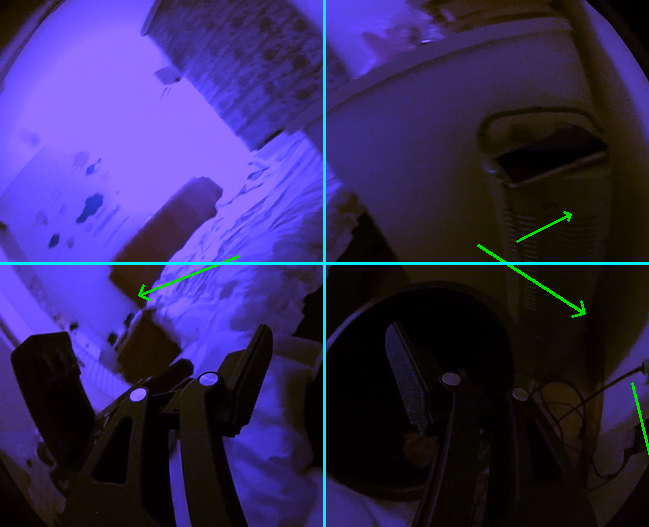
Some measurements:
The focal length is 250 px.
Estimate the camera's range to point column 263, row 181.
Approximately 2.08 m
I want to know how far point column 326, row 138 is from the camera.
Approximately 0.46 m
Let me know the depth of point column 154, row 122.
Approximately 2.04 m
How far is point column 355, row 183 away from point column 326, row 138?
Approximately 0.12 m
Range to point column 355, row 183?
Approximately 0.53 m
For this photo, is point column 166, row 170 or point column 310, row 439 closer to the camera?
Point column 310, row 439
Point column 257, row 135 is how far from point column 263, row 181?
Approximately 0.43 m
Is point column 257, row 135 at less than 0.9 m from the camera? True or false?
False
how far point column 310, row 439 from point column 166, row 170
Approximately 3.05 m
